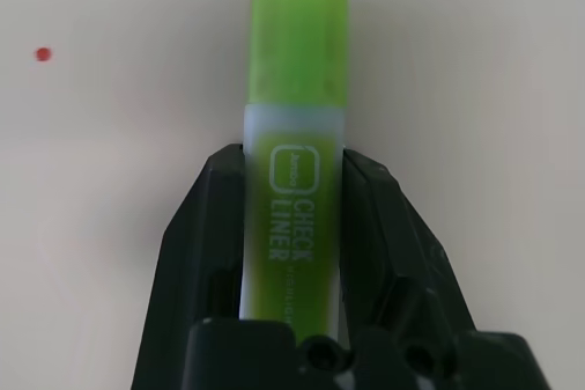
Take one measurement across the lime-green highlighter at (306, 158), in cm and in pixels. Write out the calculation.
Physical size ≈ 2.2 cm
Opposite edges: (245, 157), (340, 160)
Size in pixels = √((340 − 245)² + (160 − 157)²) = 95 px
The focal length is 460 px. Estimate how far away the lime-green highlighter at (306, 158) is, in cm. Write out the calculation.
Distance from the camera = focal length × physical size / size in pixels = 460 × 2.2 / 95 = 10.7 cm
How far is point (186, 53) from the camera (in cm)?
12.5
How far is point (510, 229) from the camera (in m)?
0.113
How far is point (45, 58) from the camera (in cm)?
12.9
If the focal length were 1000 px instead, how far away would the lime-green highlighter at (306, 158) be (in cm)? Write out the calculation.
Distance from the camera = focal length × physical size / size in pixels = 1000 × 2.2 / 95 = 23.2 cm
